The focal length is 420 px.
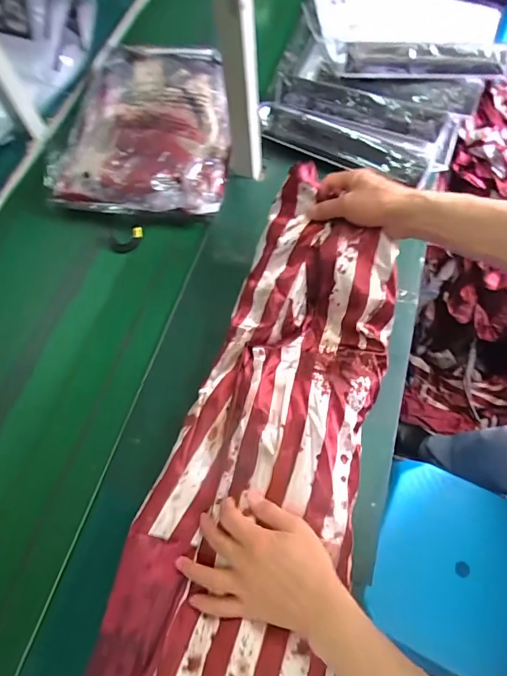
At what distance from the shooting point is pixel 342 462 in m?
0.481

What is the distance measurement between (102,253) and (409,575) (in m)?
0.758

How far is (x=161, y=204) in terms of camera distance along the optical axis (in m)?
0.705

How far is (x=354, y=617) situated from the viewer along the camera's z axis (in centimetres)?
36.8

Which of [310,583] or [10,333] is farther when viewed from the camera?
[10,333]

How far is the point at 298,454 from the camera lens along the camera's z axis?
0.477 meters

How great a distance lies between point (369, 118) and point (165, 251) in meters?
0.429

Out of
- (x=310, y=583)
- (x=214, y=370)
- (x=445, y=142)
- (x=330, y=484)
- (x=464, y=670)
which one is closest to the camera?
(x=310, y=583)

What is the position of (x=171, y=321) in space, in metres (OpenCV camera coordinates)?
(-0.117, -0.023, 0.591)

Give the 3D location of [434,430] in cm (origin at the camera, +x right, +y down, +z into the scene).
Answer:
(53.2, 27.0, 121.9)

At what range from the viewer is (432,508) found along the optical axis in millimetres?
745

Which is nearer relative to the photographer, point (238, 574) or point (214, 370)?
point (238, 574)

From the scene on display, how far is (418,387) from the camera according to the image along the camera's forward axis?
1.269m

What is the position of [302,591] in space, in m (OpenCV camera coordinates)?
(0.046, 0.237, 0.389)

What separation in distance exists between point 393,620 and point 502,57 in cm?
96.3

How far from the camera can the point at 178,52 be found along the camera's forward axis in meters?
0.825

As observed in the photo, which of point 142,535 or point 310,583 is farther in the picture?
point 142,535

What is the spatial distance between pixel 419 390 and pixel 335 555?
92.3 cm

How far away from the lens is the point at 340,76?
735 mm

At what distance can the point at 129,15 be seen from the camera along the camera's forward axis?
105.4 centimetres

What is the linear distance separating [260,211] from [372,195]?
0.273 m

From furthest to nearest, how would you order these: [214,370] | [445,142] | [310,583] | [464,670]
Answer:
[445,142]
[464,670]
[214,370]
[310,583]

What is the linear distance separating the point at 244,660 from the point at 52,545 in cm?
32.0
